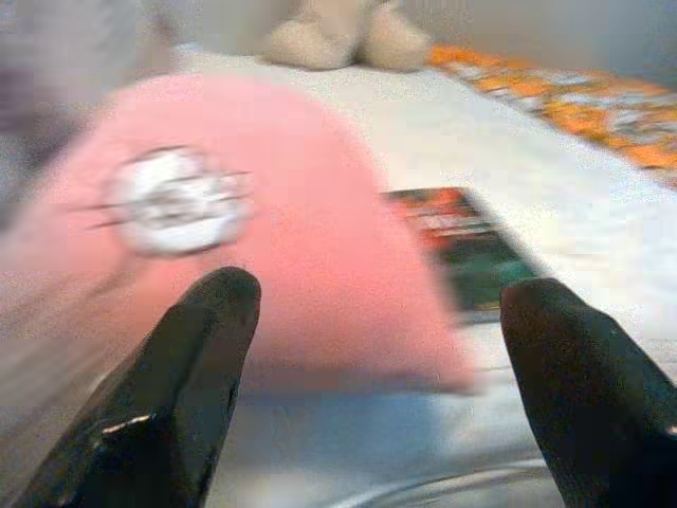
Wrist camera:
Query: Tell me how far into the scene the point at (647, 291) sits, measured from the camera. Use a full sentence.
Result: The picture puts the point at (647, 291) at a depth of 45.8cm.
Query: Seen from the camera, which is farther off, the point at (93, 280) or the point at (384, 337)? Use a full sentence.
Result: Between the point at (384, 337) and the point at (93, 280), the one that lies farther from the camera is the point at (384, 337).
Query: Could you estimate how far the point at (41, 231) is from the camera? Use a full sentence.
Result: Along the camera's viewing axis, the point at (41, 231) is 21.3cm out.
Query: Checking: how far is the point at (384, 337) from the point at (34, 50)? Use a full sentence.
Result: The estimated distance from the point at (34, 50) to the point at (384, 337) is 32.7cm.
